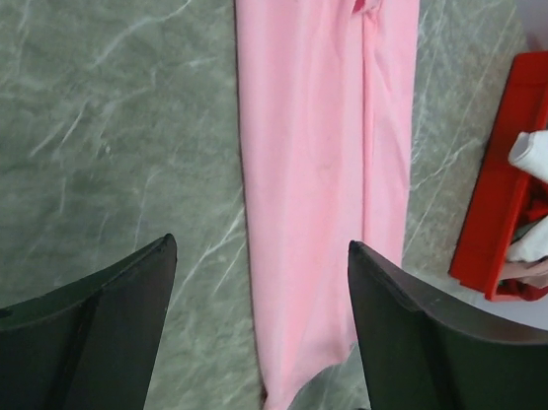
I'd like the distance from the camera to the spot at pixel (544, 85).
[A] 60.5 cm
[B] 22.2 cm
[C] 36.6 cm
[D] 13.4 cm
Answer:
[A]
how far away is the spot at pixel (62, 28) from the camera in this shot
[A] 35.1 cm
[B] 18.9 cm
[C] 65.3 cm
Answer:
[B]
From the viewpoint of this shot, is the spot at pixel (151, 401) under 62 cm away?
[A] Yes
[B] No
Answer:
[A]
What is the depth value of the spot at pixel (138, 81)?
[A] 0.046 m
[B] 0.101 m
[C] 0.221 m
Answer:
[C]
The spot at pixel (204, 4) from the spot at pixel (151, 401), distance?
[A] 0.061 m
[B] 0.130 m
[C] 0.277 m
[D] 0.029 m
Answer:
[C]
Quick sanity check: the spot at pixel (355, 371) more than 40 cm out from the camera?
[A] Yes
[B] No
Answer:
[A]
